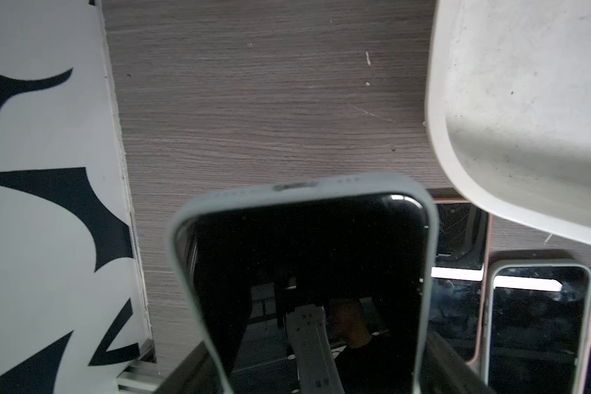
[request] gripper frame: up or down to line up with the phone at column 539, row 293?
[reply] down
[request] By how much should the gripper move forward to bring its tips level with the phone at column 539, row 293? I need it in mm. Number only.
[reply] 91
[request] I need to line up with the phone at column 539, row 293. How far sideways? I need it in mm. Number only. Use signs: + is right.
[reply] +190
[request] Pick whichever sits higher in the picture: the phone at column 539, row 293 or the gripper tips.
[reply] the phone at column 539, row 293
